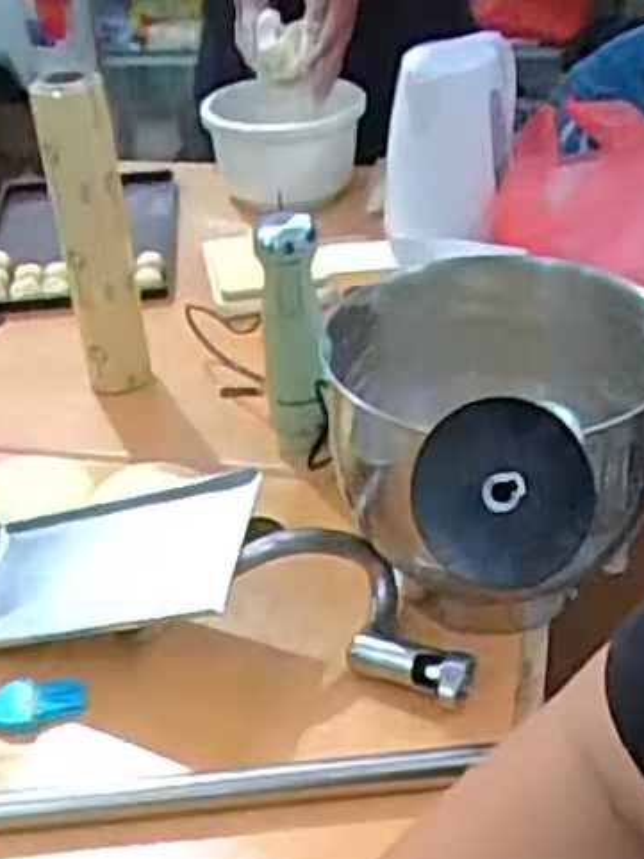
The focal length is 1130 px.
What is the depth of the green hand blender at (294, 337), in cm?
95.5
